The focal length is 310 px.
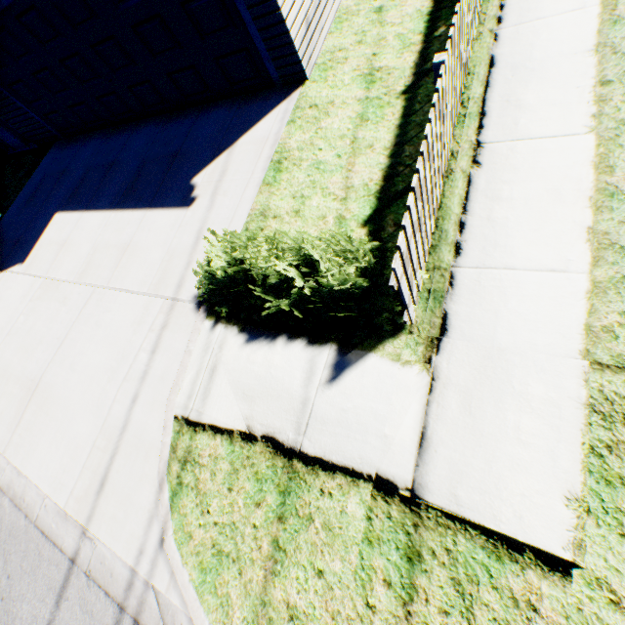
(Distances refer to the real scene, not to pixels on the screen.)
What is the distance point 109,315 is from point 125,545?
365 cm

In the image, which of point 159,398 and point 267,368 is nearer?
point 267,368

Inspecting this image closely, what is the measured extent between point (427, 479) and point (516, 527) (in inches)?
27.4

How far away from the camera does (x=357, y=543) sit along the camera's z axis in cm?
281

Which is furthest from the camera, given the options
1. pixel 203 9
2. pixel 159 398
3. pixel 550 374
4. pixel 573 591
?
pixel 203 9

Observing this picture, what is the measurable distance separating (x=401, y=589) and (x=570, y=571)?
1.24 meters

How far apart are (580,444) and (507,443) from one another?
0.51 metres

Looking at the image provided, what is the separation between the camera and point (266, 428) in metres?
3.58

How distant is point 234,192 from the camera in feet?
18.8

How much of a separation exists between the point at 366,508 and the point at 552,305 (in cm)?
258

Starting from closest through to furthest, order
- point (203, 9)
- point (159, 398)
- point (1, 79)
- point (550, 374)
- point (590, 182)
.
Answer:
point (550, 374) → point (590, 182) → point (159, 398) → point (203, 9) → point (1, 79)

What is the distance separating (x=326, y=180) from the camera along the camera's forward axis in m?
4.93

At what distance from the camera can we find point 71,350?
224 inches

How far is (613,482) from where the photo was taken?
2.34 metres

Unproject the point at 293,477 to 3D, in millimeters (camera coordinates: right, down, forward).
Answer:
(-198, 1713, 3254)

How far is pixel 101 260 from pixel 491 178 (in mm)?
7233

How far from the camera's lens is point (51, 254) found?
25.0 feet

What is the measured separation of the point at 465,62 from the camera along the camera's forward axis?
172 inches

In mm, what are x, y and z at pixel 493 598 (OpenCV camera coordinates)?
(1360, 2144, 2346)

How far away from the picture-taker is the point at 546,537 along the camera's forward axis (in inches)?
93.0

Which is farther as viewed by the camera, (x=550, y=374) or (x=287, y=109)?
(x=287, y=109)

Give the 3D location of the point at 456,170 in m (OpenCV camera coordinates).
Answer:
(1.82, -1.79, 3.94)

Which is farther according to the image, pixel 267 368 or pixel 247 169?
pixel 247 169
